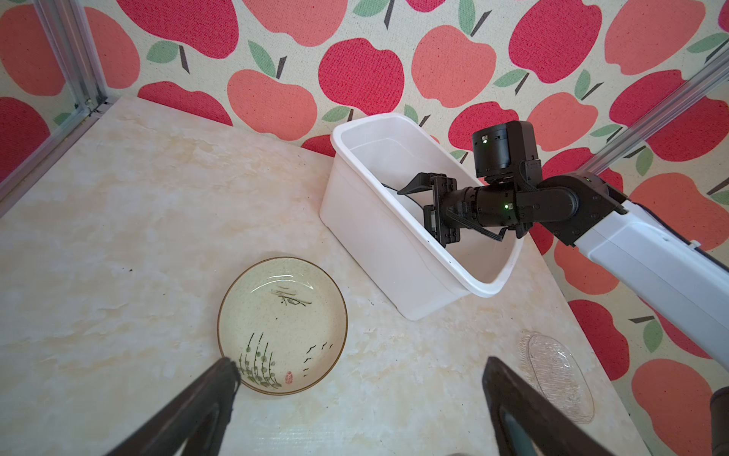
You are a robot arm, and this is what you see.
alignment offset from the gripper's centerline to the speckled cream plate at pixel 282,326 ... 0.108 meters left, 0.205 meters down.
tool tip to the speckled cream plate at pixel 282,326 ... 0.312 meters.
